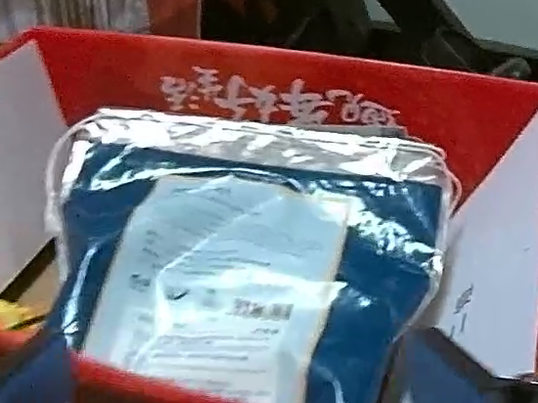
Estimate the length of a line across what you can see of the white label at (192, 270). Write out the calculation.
Actual span ≈ 9.0 cm
Edge pixels: (117, 248), (326, 310)
Apparent span = √((326 - 117)² + (310 - 248)²) = 218 px
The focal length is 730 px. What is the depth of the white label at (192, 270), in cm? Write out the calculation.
Depth = focal length · actual span / apparent span = 730 · 9.0 / 218 = 30.1 cm
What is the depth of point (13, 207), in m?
0.41
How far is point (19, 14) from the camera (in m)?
0.84
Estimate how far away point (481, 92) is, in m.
0.35
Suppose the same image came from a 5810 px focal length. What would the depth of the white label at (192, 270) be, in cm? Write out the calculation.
Depth = focal length · actual span / apparent span = 5810 · 9.0 / 218 = 239.9 cm
